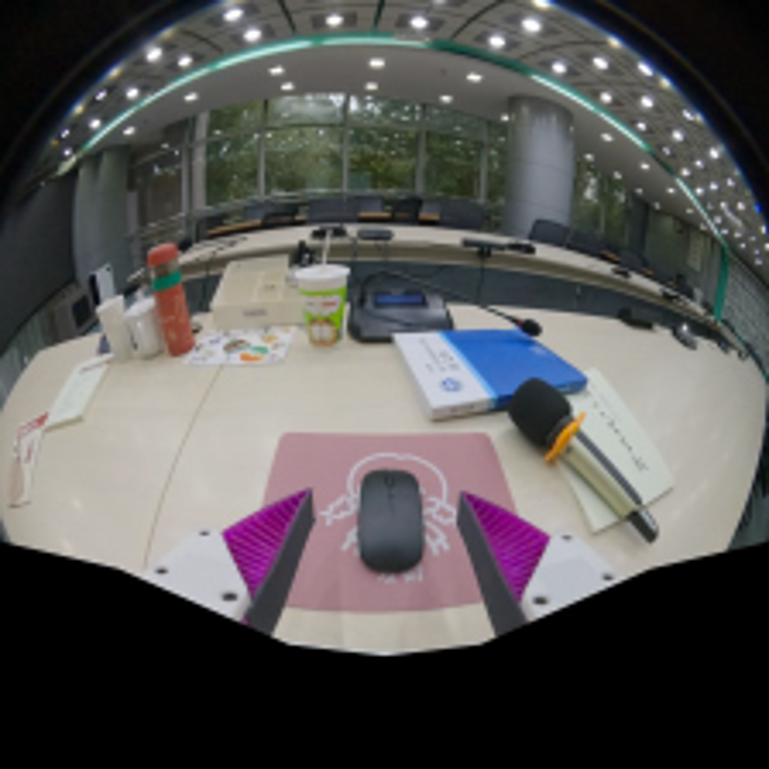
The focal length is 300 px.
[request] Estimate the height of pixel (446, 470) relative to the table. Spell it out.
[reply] Zero inches
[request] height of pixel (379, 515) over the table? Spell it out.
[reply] One inch
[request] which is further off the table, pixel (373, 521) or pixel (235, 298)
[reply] Pixel (235, 298)
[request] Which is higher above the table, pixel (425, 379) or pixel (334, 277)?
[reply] Pixel (334, 277)
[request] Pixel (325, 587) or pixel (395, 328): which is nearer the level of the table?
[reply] Pixel (325, 587)
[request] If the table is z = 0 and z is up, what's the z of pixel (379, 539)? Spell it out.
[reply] One inch
